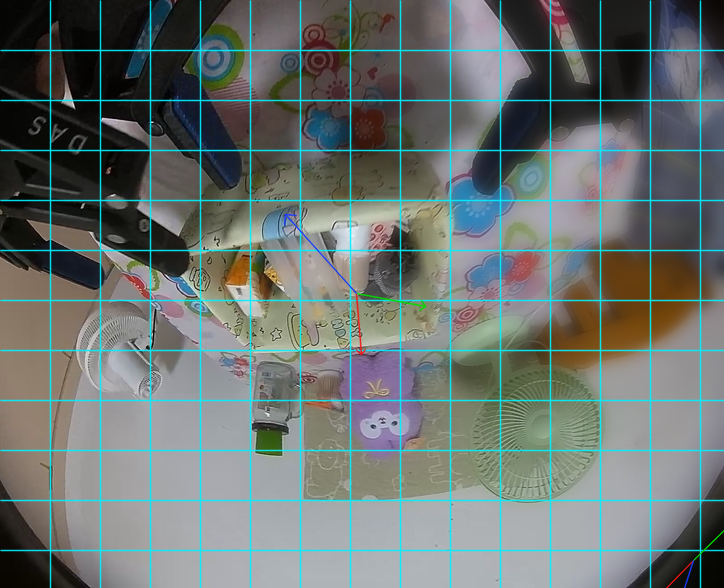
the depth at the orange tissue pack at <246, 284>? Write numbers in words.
Two hundred twenty millimetres.

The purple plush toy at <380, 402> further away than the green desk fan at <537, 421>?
Yes.

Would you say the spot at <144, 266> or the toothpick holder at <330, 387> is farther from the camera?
The toothpick holder at <330, 387>.

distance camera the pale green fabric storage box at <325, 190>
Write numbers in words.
One hundred seventy-two millimetres.

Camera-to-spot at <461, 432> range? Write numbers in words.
Four hundred eighty-two millimetres.

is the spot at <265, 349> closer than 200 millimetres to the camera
No.

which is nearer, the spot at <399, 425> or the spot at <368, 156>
The spot at <368, 156>.

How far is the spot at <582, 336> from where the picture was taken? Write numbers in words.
Five hundred millimetres.

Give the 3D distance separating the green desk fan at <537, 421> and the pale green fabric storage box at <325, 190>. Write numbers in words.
Three hundred seventy-nine millimetres.

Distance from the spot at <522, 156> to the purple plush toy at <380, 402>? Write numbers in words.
Four hundred sixty millimetres.

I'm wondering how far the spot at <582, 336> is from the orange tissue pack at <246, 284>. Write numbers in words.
Seven hundred twelve millimetres.

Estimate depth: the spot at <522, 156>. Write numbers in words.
Seventy-eight millimetres.

